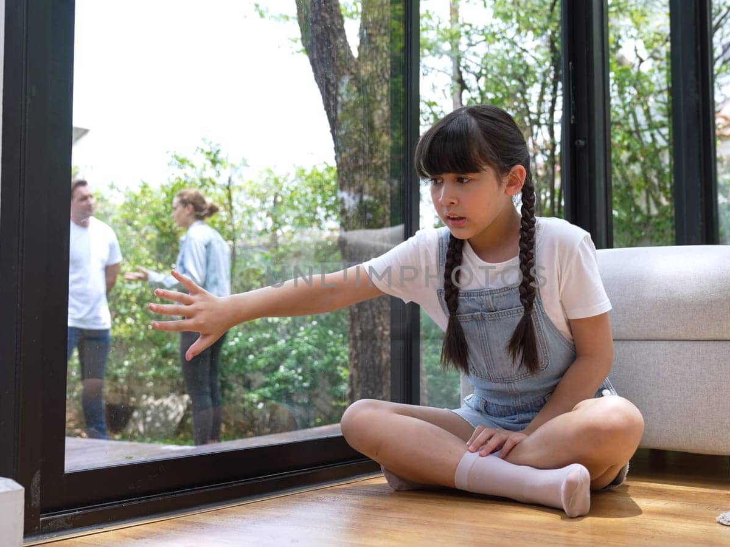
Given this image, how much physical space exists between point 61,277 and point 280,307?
1.36ft

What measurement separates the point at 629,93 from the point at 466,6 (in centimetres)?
100

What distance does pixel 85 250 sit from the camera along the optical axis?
1.65 m

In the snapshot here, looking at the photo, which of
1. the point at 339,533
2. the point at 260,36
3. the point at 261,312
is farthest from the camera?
the point at 260,36

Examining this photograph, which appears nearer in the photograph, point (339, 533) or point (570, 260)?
point (339, 533)

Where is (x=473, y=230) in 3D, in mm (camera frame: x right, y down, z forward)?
(216, -87, 1619)

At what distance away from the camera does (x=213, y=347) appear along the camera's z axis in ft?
6.25

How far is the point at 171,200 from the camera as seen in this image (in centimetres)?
208

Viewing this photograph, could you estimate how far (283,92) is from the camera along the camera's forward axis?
2014 mm

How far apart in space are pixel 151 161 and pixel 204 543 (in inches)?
39.8

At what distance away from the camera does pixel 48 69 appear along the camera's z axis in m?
1.40

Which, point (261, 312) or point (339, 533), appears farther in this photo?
point (261, 312)

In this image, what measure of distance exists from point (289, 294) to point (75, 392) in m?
0.43

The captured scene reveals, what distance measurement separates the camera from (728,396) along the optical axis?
1791mm

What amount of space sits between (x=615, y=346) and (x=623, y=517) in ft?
2.04

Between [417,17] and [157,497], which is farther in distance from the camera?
[417,17]

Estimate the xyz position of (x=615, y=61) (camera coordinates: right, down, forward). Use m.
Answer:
(0.99, -0.84, 3.18)

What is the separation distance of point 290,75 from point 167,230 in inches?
19.9

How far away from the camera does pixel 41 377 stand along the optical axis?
4.48ft

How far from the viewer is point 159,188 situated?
2.06 metres

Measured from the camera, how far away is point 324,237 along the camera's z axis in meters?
2.07

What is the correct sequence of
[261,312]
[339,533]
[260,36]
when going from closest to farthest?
[339,533], [261,312], [260,36]

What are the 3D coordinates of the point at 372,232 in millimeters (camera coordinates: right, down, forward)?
(21, -109, 2170)
